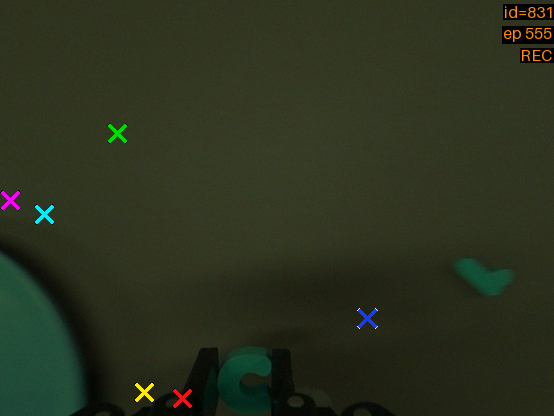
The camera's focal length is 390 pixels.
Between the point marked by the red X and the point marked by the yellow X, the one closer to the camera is the point marked by the red X.
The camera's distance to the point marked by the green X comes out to 8.9 inches.
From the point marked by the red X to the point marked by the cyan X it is 6.4 inches.
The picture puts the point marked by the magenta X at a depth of 9.0 inches.
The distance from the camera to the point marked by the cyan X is 8.9 inches.
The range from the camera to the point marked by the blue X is 8.4 inches.
